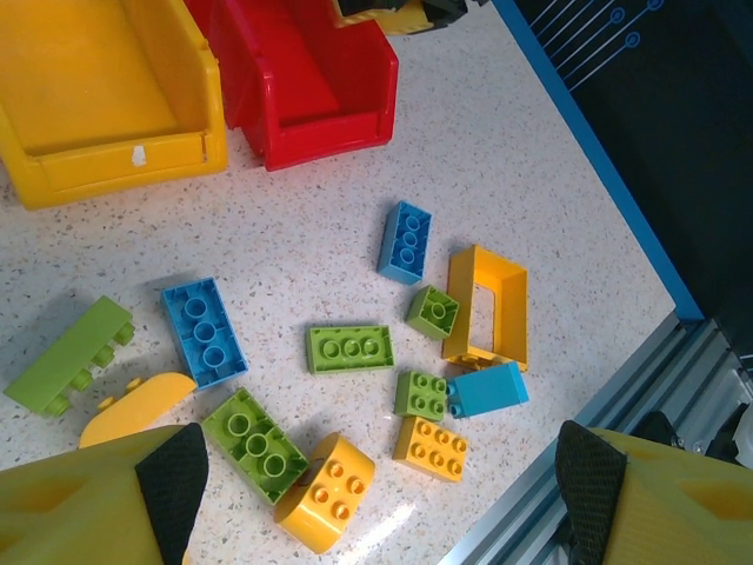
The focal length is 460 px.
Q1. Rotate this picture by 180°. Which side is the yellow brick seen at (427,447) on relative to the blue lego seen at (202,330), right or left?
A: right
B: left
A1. B

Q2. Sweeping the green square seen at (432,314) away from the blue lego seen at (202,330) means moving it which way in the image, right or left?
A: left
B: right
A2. B

